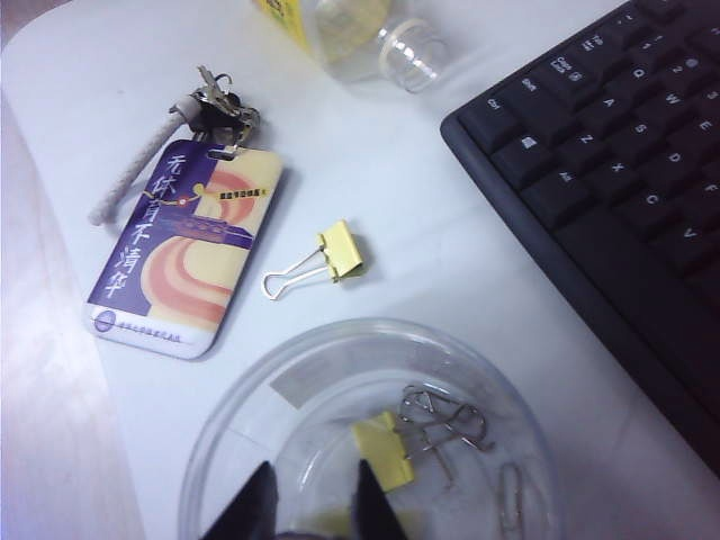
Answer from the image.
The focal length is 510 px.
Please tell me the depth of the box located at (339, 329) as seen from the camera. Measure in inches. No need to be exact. Around 9 in
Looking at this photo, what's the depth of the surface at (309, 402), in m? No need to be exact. Around 0.21 m
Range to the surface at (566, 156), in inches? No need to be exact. Around 9 in
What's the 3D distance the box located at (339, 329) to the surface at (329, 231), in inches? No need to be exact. Around 2 in
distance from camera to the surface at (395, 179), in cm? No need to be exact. Around 26 cm
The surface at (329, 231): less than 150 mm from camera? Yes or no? No
